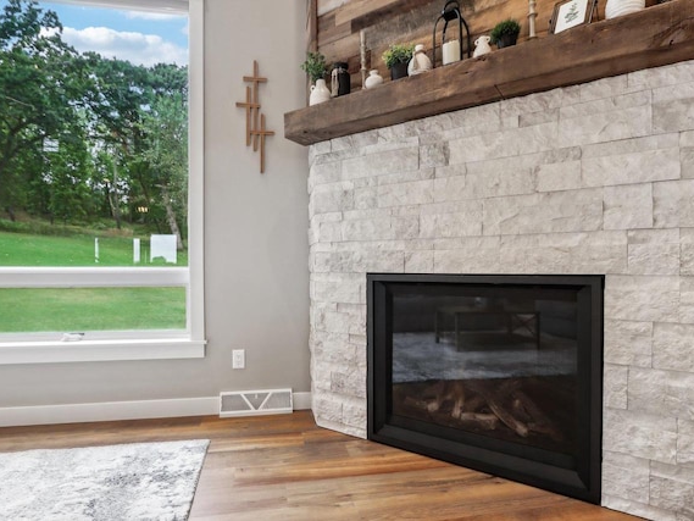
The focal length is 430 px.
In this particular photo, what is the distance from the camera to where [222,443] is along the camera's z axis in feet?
7.01

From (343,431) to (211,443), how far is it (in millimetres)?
660

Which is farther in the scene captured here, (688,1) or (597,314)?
(597,314)

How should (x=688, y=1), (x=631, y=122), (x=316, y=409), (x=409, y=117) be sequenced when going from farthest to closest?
(x=316, y=409) → (x=409, y=117) → (x=631, y=122) → (x=688, y=1)

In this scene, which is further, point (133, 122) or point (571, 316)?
point (133, 122)

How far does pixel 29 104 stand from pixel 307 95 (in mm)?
1590

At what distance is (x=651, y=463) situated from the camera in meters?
1.50

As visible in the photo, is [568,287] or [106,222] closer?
[568,287]

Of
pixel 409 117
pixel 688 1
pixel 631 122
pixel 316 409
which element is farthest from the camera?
pixel 316 409

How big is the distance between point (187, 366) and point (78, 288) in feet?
2.55

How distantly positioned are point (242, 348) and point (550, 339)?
1.67 meters

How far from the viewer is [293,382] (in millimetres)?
2625

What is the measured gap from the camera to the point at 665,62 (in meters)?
1.44

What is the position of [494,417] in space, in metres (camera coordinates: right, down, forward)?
(0.66, 0.70, 1.93)

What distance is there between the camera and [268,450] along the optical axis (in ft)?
6.74

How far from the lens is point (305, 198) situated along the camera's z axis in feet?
8.67

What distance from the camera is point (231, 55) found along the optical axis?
256 centimetres

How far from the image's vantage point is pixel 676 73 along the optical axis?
144 cm

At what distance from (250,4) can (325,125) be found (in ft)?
3.44

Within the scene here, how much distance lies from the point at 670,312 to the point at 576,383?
1.42 feet

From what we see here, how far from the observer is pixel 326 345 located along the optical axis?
2.37 meters

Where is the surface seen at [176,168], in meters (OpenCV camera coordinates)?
(-1.04, -0.56, 2.65)

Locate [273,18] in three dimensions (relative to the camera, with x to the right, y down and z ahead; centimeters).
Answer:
(-44, -144, 259)
